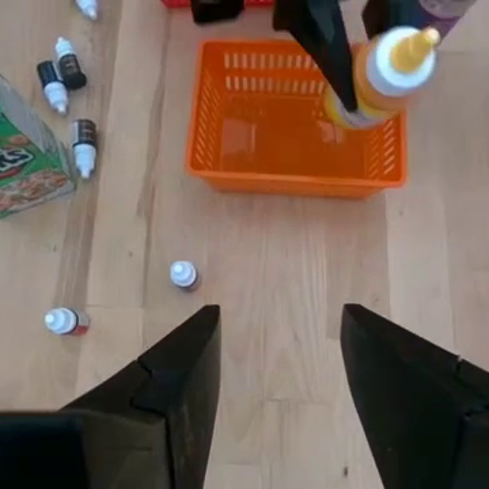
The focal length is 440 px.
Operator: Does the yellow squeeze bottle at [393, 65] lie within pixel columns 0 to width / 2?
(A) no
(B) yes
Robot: A
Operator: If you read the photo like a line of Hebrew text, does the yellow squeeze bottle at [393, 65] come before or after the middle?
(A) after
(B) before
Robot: B
